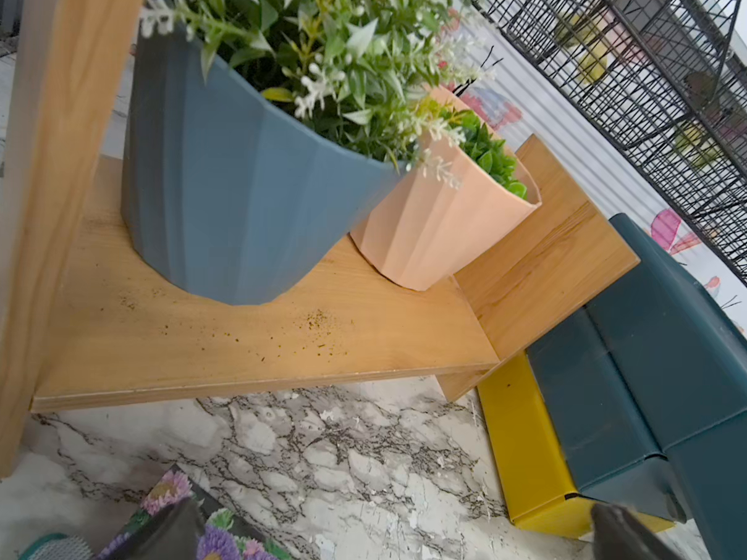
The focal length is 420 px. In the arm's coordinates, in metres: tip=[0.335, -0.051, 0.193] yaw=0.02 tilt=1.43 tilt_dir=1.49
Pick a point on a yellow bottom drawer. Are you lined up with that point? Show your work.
Yellow bottom drawer: at (524, 444)
Going straight down, the gripper lands: below the image
Error right in the image ~ 0.249 m
Error up in the image ~ 0.187 m
Image right, in the arm's axes = (cos(yaw), sin(yaw)) = (cos(0.02), sin(0.02)) = (1.000, 0.020)
Image up, in the arm's axes = (-sin(yaw), cos(yaw)) = (-0.020, 1.000)
Move = error right * image right + error up * image up = 0.249 * (1.000, 0.020) + 0.187 * (-0.020, 1.000) = (0.245, 0.192) m
New position = tip + move = (0.335, -0.051) + (0.245, 0.192) = (0.580, 0.141) m
Length of the move = sqrt(0.245**2 + 0.192**2) = 0.311 m
Lined up (within 0.02 m)? 0.311 >= 0.02, so no
